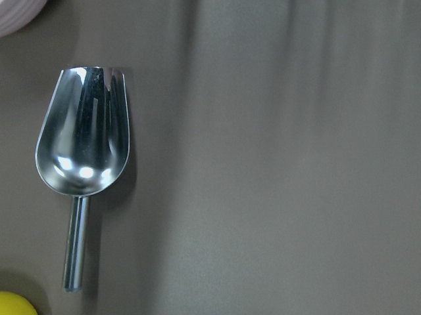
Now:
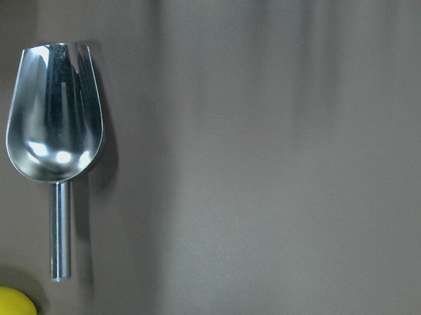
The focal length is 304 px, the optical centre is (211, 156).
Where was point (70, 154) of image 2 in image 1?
[92, 170]
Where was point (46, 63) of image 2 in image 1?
[82, 82]
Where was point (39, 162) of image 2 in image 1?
[64, 175]
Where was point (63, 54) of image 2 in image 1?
[97, 76]
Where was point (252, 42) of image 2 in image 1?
[272, 84]
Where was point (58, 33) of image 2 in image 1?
[94, 59]
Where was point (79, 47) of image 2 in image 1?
[113, 71]
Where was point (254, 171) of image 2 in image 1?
[263, 202]
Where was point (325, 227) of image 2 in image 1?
[325, 261]
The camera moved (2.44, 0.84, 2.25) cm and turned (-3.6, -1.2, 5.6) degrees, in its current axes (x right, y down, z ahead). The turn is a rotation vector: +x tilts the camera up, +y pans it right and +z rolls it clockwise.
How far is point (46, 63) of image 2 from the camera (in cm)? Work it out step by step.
In image 1: (82, 82)
Lens distortion: small
With the camera's turn undone = (82, 82) rotated by (3.6, 1.2, -5.6) degrees = (80, 75)
Parallax in x = 80 - 46 = 34 px
Pixels from centre = 80 - 211 = -131 px
Depth = (focal length * move right - pixels from centre * move ahead) / parallax = (304 * 2.44 - (-131) * 2.25) / 34 = (741.76 - (-294.75)) / 34 = 1036.51 / 34 = 30.5 cm
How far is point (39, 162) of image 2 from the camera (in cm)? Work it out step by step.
In image 1: (64, 175)
Lens distortion: small
With the camera's turn undone = (64, 175) rotated by (3.6, 1.2, -5.6) degrees = (74, 170)
Parallax in x = 74 - 39 = 35 px
Pixels from centre = 74 - 211 = -137 px
Depth = (focal length * move right - pixels from centre * move ahead) / parallax = (304 * 2.44 - (-137) * 2.25) / 35 = (741.76 - (-308.25)) / 35 = 1050.01 / 35 = 30.0 cm
